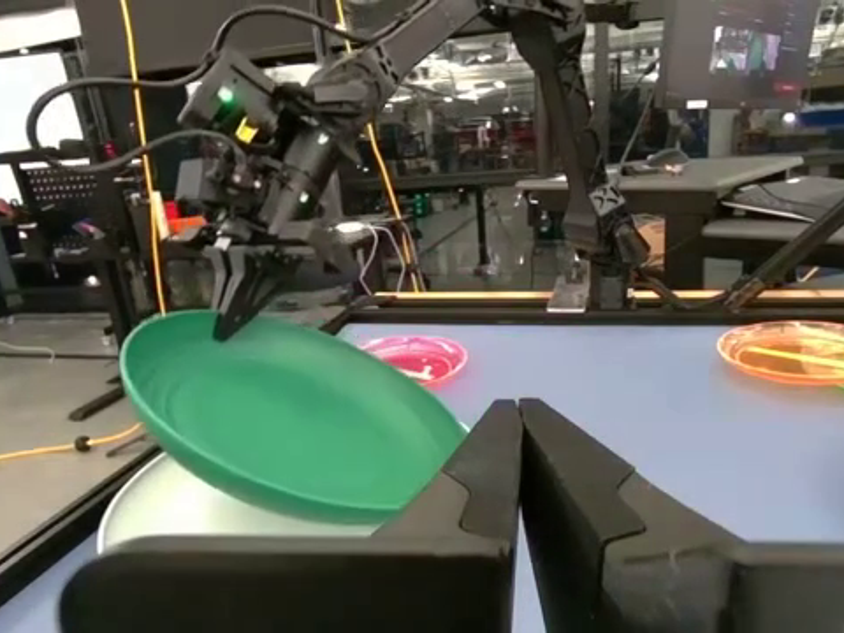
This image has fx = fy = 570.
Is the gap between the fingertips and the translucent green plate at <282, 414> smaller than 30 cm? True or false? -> False
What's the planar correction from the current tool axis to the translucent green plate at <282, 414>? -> Left 14.6 cm and down 15.6 cm
